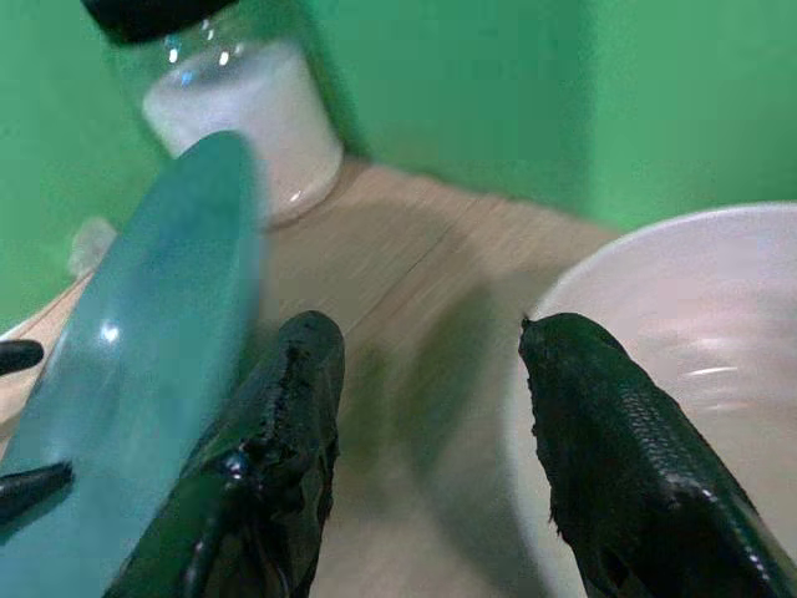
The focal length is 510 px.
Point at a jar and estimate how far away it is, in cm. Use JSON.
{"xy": [206, 67], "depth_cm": 28.2}
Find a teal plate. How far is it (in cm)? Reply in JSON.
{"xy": [137, 327], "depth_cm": 27.1}
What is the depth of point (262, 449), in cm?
6.2
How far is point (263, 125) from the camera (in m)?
0.301
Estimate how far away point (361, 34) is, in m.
0.292
